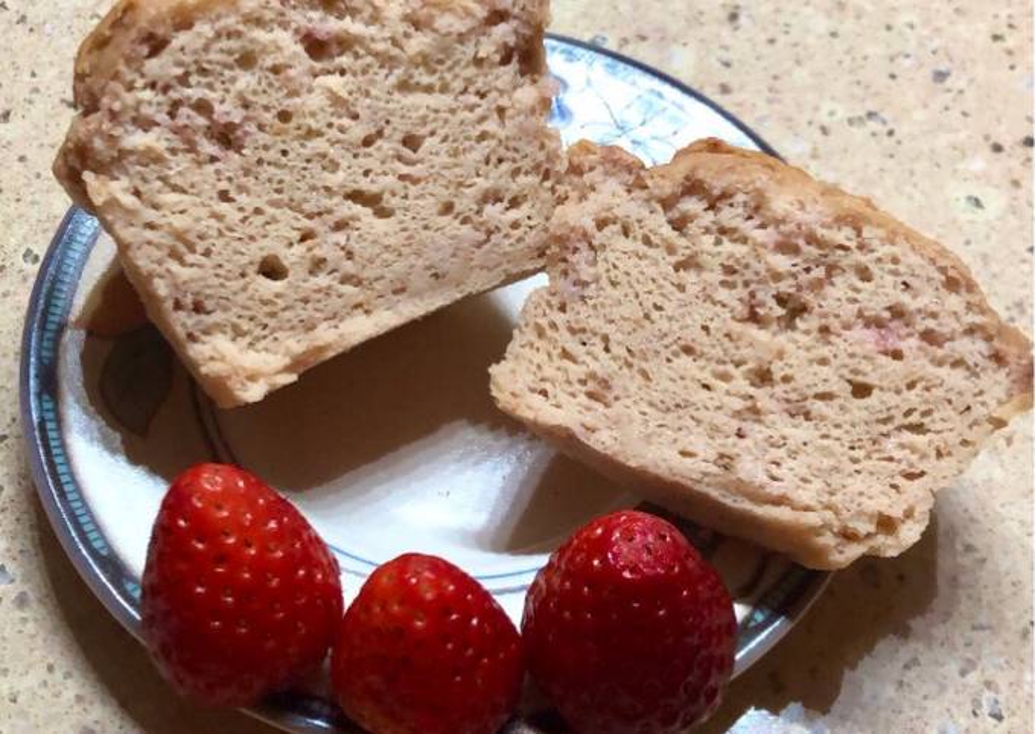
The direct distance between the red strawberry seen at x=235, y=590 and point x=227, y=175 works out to 0.076 m.
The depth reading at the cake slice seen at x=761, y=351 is 0.322 m.
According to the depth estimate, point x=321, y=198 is 0.327 m from the camera.
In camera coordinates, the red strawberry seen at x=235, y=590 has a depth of 0.283 m.
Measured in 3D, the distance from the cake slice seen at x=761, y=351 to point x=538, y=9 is 0.073 m.
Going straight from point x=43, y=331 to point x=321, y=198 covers 0.053 m.
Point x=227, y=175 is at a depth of 0.321 m.
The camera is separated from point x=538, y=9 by 0.338 m.
